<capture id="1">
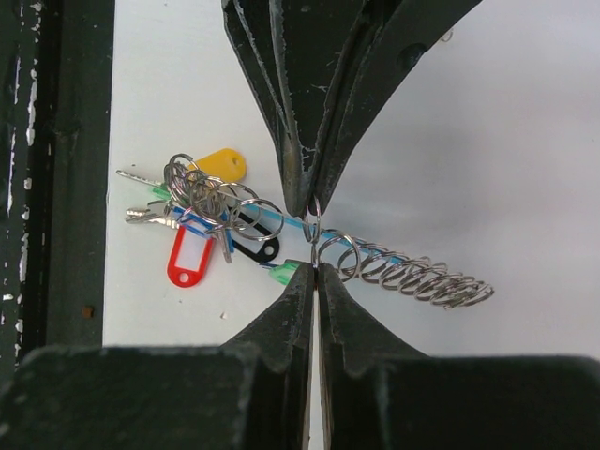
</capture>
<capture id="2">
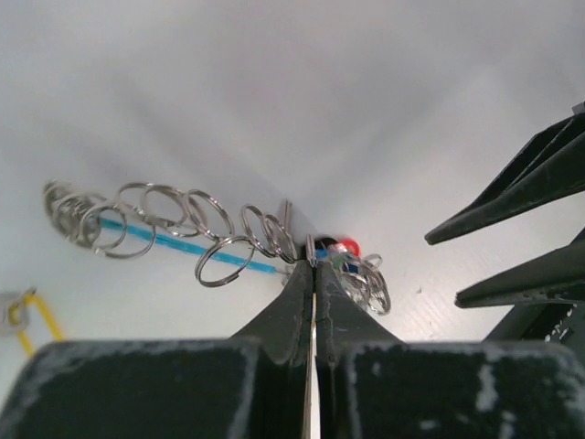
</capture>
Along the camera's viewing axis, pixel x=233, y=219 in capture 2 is three hundred six millimetres out.
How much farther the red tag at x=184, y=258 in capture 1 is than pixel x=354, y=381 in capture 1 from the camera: two hundred seventeen millimetres.
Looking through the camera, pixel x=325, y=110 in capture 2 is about three hundred thirty-three millimetres away.
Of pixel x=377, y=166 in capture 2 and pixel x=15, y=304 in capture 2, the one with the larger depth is pixel x=377, y=166 in capture 2.
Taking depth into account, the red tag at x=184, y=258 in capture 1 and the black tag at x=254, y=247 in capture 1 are forty-five millimetres apart.
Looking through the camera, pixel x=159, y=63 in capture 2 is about three hundred sixteen millimetres away.
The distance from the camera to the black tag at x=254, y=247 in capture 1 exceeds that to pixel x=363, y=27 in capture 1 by one hundred seventy-six millimetres.
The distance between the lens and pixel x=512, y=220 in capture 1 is three hundred twenty-six millimetres.
